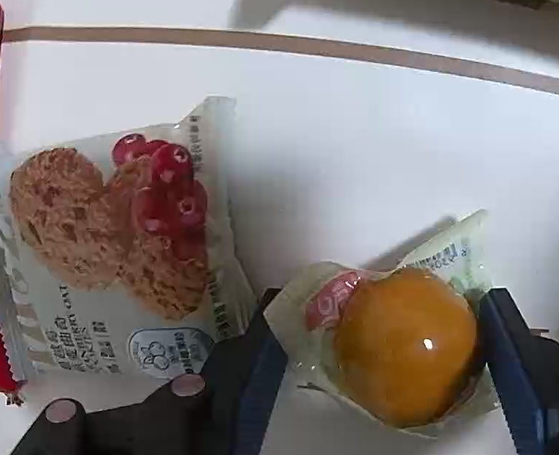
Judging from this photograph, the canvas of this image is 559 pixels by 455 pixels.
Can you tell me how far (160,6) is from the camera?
0.387ft

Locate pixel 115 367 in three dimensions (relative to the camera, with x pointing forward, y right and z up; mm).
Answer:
(137, -56, -46)

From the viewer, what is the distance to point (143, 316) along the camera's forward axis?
0.419 ft

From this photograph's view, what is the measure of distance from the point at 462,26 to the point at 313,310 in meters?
0.09

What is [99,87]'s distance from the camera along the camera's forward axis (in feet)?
0.41

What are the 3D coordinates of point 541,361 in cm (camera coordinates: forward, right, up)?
(7.4, 5.0, -2.8)

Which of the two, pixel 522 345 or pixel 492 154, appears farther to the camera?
pixel 492 154

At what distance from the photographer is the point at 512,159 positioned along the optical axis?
106 mm

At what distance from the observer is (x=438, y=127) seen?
4.30 inches

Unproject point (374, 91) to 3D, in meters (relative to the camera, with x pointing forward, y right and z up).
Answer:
(0.111, 0.024, 0.035)

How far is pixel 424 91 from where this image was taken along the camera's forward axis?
0.356 feet

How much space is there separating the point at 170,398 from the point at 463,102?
0.10 metres

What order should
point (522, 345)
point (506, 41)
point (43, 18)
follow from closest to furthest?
point (522, 345) < point (506, 41) < point (43, 18)

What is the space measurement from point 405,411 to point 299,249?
0.166ft

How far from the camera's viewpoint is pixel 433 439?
12.8 cm

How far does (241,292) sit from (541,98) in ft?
0.32

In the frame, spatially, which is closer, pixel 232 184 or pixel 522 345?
pixel 522 345

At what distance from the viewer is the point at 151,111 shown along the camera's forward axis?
12.2 centimetres

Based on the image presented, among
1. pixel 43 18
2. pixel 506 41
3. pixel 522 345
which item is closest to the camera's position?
pixel 522 345

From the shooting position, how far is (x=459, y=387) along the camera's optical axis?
94 mm

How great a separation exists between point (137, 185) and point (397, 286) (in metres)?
0.07

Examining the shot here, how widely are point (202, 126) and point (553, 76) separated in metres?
0.10
